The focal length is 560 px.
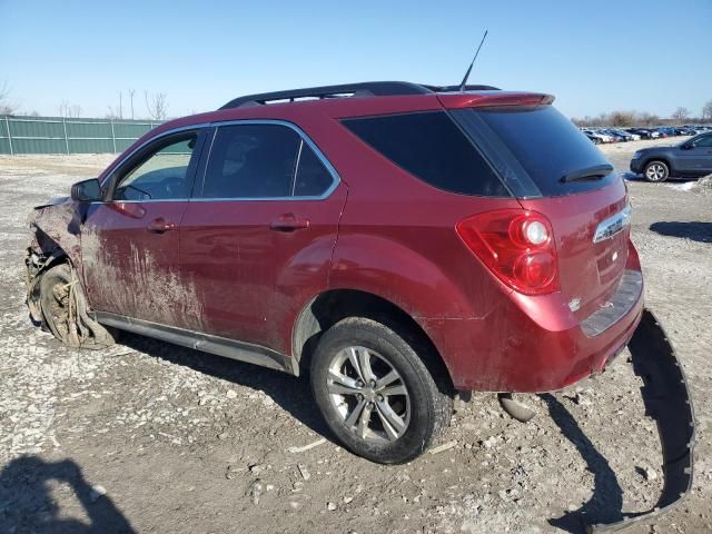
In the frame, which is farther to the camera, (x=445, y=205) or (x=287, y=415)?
(x=287, y=415)

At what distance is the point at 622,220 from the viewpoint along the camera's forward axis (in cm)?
310

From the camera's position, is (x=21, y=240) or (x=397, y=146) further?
(x=21, y=240)

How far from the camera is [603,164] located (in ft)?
10.2

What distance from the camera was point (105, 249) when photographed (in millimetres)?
4070

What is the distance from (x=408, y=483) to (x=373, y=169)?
5.31 ft

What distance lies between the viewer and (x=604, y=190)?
115 inches

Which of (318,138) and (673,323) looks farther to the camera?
(673,323)

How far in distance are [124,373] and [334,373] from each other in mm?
2003

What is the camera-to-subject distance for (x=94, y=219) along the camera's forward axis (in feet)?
13.6

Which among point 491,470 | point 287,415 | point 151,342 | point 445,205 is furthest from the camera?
point 151,342

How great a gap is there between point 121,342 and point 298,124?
9.16 ft

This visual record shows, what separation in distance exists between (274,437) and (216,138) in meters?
1.90

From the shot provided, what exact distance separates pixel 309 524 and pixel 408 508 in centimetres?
48

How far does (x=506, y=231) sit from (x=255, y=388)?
2.29 m

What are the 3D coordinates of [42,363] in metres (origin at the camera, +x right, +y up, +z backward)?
(-2.43, -0.75, -4.36)

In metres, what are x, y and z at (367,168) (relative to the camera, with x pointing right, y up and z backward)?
(0.06, 0.50, -2.84)

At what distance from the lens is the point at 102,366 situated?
14.2 ft

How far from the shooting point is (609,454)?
10.3 feet

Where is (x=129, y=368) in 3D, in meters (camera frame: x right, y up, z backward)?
(-1.73, -0.78, -4.30)

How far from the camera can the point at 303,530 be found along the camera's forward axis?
258cm

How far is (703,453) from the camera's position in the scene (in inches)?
123

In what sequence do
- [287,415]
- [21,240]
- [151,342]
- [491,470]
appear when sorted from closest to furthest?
[491,470]
[287,415]
[151,342]
[21,240]
